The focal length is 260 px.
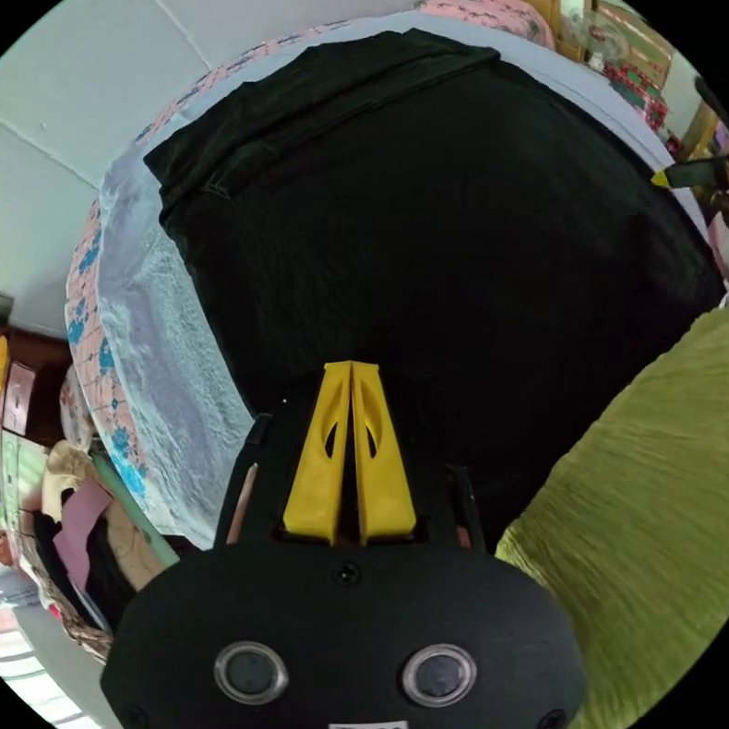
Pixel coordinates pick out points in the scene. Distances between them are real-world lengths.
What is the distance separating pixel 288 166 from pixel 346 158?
0.087 m

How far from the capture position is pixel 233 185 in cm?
31.0

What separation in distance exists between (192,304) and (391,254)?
0.900 ft

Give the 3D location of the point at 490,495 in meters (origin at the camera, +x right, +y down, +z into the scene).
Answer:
(0.124, 0.126, 0.219)

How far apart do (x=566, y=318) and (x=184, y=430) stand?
0.460 metres

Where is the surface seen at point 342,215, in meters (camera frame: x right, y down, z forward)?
(-0.024, -0.179, 0.285)

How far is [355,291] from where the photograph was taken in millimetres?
267

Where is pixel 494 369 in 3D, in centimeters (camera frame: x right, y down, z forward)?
(12.5, 0.4, 23.5)

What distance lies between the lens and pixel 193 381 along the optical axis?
289mm

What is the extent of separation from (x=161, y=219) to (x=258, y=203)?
212mm

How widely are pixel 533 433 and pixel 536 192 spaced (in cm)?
29.5

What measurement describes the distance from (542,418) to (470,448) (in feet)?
0.265

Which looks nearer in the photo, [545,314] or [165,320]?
[545,314]

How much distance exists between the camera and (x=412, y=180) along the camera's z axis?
28.0 centimetres

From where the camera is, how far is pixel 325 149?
1.009 ft

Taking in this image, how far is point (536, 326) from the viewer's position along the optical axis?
0.235 m

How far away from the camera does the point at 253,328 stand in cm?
27.6

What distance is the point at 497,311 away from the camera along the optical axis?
0.797 ft

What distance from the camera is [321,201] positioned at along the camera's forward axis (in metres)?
0.293

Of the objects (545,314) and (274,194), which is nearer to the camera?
(545,314)

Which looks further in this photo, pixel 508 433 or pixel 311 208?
pixel 311 208
